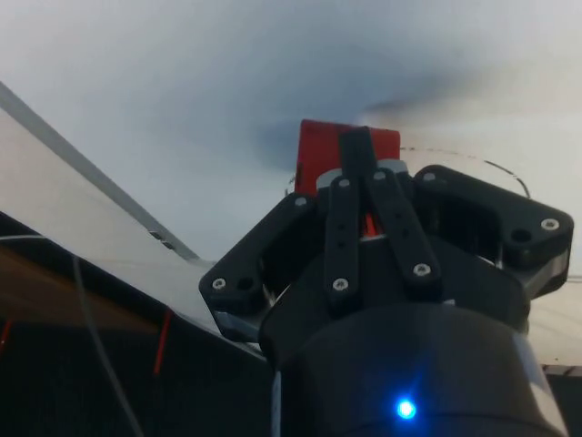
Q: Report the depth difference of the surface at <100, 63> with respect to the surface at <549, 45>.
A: My estimate is 4.6 centimetres.
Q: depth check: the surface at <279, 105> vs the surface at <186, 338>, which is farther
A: Probably the surface at <186, 338>.
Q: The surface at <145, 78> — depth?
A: The surface at <145, 78> sits about 26.5 centimetres away.
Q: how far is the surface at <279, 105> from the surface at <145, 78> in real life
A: Just about 6.5 centimetres.
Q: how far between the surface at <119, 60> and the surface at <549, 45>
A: Close to 18.2 centimetres.
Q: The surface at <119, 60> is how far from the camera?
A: 25.5 centimetres from the camera.
